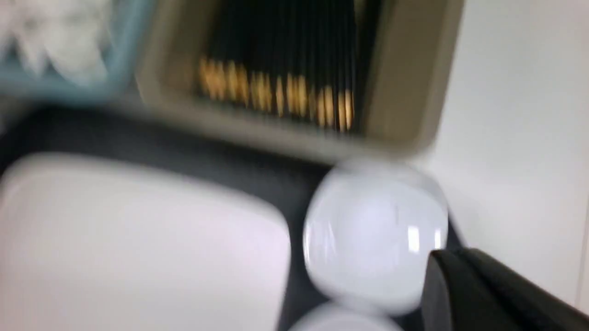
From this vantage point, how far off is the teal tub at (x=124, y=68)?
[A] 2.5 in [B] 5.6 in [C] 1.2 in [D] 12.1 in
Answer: [D] 12.1 in
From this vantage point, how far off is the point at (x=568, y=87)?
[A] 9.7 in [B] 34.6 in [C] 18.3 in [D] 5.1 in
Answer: [C] 18.3 in
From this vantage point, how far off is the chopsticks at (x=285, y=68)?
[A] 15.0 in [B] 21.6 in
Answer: [A] 15.0 in
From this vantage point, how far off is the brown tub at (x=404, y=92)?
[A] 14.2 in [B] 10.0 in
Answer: [A] 14.2 in
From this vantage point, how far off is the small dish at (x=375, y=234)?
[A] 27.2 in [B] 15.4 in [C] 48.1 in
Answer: [B] 15.4 in
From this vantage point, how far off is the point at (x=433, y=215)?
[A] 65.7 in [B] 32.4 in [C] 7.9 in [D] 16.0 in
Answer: [D] 16.0 in
